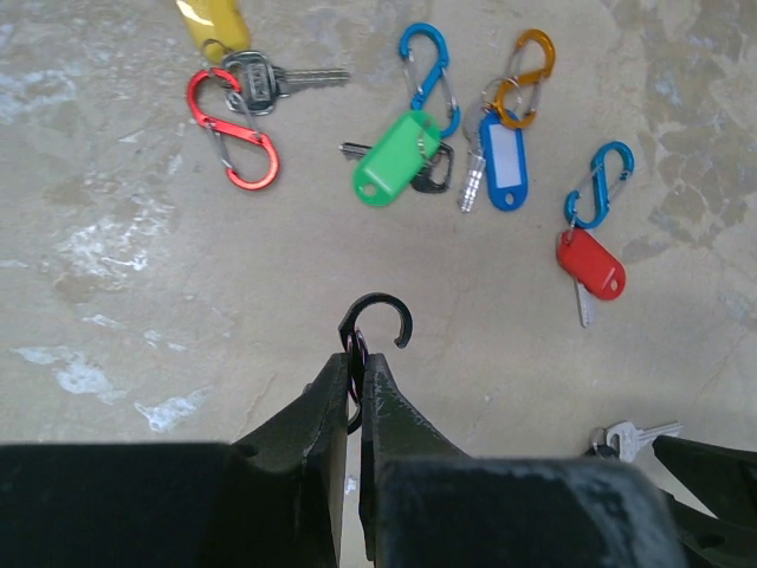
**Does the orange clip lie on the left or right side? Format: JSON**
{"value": "right"}

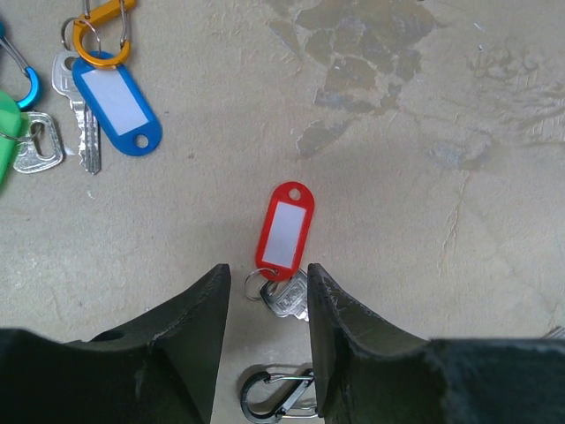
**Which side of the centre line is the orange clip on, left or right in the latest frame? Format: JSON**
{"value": "left"}

